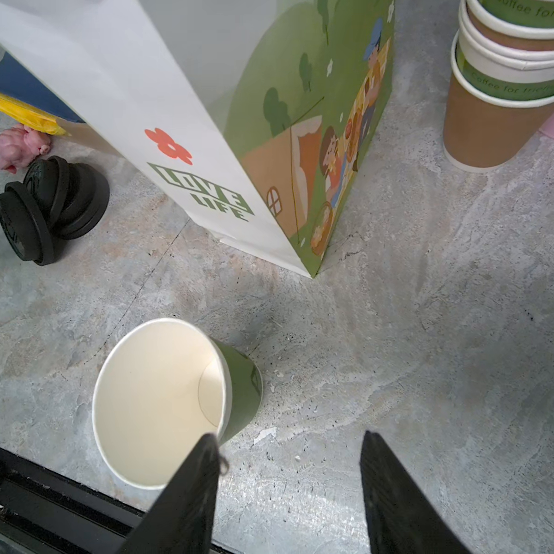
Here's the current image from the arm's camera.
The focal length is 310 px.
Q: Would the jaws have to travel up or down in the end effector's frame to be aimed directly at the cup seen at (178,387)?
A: down
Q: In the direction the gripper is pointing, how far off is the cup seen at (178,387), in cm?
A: 13.5 cm
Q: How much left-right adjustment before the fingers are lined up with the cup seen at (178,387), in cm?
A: 9.1 cm left
